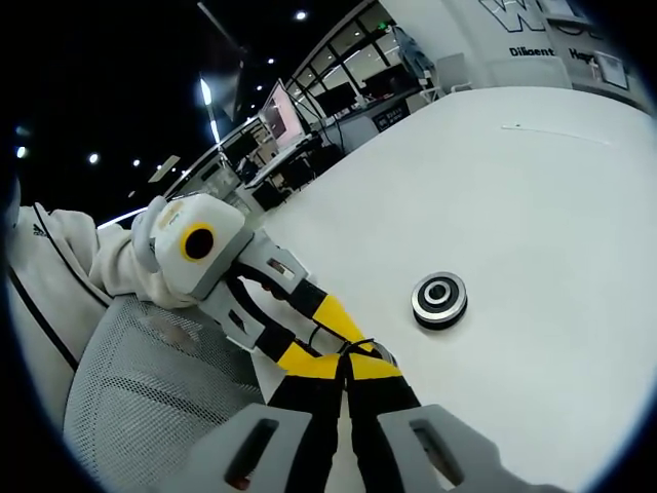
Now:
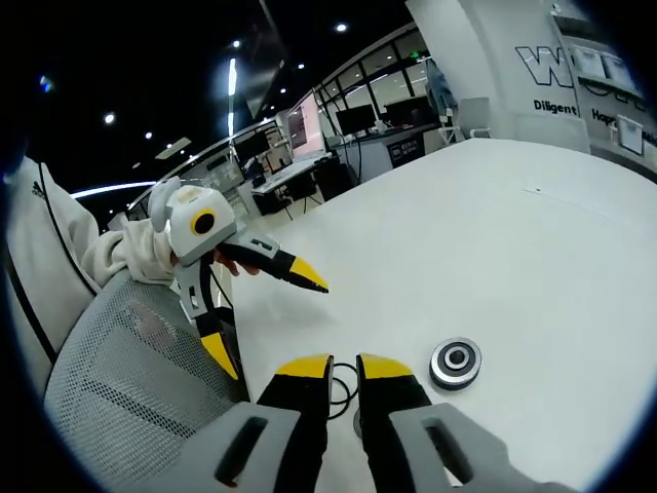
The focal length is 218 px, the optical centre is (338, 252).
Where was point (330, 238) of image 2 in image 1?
[318, 212]
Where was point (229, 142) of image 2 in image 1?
[218, 149]
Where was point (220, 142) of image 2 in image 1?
[209, 151]
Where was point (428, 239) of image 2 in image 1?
[408, 191]
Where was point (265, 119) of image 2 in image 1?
[248, 119]
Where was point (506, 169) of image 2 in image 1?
[484, 114]
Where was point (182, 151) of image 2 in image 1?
[173, 169]
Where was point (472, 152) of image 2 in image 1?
[452, 105]
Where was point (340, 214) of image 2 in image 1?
[327, 188]
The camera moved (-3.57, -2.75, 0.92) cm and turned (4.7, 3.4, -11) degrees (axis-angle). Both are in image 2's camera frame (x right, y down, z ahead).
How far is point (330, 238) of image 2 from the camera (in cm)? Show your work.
Match in image 1: (318, 212)
Lens distortion: small
Corrected for the turn = (318, 212) rotated by (-4.7, -3.4, 11) degrees = (312, 226)
Shift in x = 312 - 330 = -18 px
Pixels from centre = 312 - 338 = -26 px
Depth = (focal length · move right - pixels from centre · move ahead) / shift = (218 · (-3.57) - (-26) · 0.92) / (-18) = (-778.26 - (-23.92)) / (-18) = -754.34 / (-18) = 41.9 cm
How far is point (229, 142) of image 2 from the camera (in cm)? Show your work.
Match in image 1: (218, 149)
Lens distortion: too large to triangulate
Estimated depth ≈ 471.6 cm
